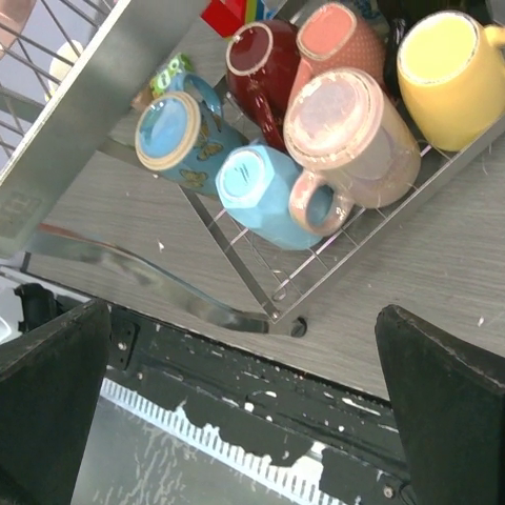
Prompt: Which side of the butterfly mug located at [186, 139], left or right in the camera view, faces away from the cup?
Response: Left.

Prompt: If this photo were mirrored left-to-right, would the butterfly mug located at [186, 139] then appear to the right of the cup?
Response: Yes.

